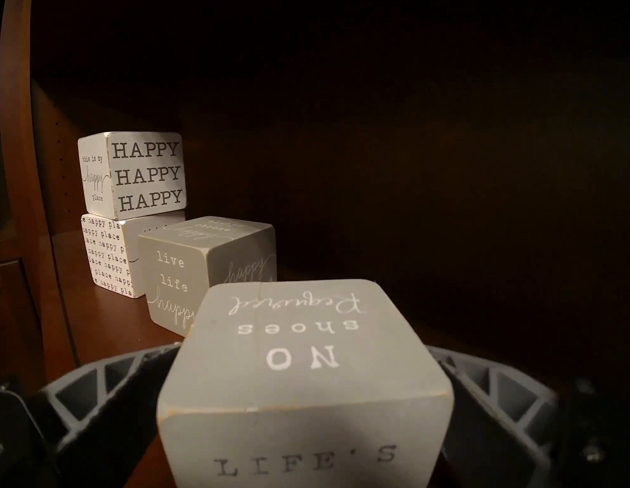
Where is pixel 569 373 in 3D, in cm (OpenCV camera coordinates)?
(17.9, 8.7, 18.6)

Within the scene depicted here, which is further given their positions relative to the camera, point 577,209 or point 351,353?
point 577,209

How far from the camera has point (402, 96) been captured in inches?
11.09

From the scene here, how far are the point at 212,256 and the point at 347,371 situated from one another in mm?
137

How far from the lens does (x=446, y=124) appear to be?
258mm

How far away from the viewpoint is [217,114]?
51.7cm

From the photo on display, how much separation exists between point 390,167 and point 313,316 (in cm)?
23.7

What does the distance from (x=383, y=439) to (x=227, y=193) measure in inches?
20.32

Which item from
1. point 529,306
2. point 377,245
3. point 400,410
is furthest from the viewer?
point 377,245

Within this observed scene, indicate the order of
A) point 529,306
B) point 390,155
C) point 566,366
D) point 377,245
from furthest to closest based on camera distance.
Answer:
point 377,245, point 390,155, point 529,306, point 566,366

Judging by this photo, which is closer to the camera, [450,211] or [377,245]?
[450,211]

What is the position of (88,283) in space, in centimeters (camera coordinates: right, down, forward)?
(-24.8, 4.1, 30.3)

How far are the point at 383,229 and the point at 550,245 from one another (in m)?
0.149

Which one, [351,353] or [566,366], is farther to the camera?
[566,366]

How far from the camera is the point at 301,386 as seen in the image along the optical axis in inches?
2.79

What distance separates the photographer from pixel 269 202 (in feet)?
1.486

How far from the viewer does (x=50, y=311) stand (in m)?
0.232

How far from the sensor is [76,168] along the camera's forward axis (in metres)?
0.508

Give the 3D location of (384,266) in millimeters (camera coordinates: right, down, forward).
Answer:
(74, 23, 327)

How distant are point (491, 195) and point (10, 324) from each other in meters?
0.796

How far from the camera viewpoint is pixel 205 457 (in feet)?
0.217

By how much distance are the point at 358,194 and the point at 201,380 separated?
0.290 m

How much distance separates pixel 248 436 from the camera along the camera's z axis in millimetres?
65
